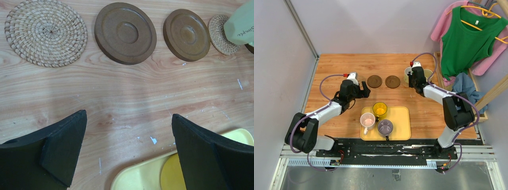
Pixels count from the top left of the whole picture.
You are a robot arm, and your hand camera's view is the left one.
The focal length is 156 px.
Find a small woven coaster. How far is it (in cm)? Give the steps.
Location: (219, 35)
Endpoints: (215, 16), (228, 55)
Size in the image = √((228 - 215)² + (55 - 16)²) = 41 px
Real size ≈ 9.5 cm
Distance = focal length · real size / size in the image = 156 · 9.5 / 41 = 36.1 cm
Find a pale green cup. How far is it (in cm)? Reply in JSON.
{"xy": [239, 23], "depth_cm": 29.7}
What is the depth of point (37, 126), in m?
0.203
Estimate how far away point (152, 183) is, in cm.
24.1
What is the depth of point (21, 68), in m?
0.208
